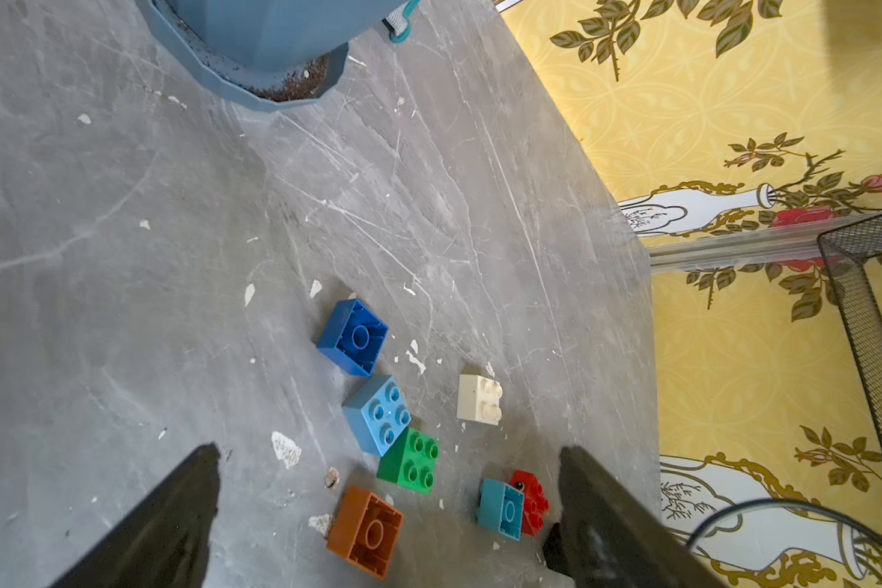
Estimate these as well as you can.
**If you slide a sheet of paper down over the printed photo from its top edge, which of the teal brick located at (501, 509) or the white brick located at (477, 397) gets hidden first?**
the white brick

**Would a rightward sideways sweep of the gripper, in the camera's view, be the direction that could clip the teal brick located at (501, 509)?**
yes

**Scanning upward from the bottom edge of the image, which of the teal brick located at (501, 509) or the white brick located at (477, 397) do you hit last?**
the white brick

